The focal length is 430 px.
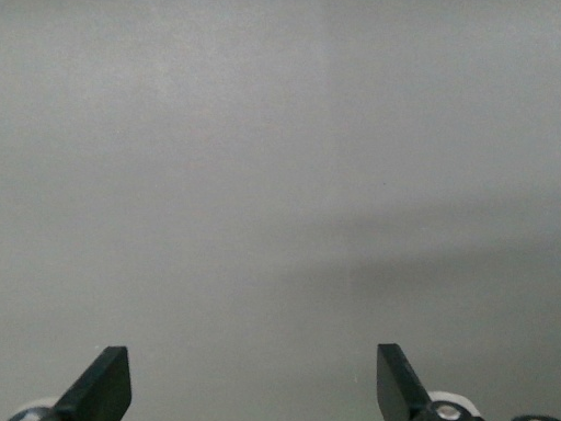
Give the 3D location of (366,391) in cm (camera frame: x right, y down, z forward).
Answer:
(13.0, 27.4, 63.7)

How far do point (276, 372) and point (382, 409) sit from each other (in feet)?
1.708

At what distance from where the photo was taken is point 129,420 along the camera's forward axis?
25.56 inches

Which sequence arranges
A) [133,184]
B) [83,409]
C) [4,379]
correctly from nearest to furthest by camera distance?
[83,409] → [133,184] → [4,379]

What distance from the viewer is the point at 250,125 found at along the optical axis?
557 mm

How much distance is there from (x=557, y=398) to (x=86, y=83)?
32.02 inches

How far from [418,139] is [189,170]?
30.7 cm

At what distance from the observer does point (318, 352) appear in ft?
2.047

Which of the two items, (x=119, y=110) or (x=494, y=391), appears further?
(x=494, y=391)

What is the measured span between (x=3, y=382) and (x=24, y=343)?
0.075 meters

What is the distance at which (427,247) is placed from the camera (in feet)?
1.935

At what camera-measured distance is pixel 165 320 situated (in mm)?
615

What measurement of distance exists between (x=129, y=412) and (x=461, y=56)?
694 millimetres

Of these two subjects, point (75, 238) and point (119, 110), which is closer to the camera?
point (119, 110)

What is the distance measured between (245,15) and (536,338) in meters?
0.607

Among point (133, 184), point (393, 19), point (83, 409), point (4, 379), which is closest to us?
point (83, 409)

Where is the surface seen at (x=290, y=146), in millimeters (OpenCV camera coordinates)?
(14, -85, 562)

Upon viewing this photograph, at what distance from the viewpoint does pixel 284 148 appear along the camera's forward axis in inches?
22.16

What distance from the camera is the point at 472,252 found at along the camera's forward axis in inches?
23.28

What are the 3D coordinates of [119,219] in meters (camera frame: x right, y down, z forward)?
(-0.221, 0.013, 0.584)

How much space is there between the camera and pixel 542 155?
1.847 feet

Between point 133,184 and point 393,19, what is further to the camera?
point 133,184

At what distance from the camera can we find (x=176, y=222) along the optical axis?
58.4 cm
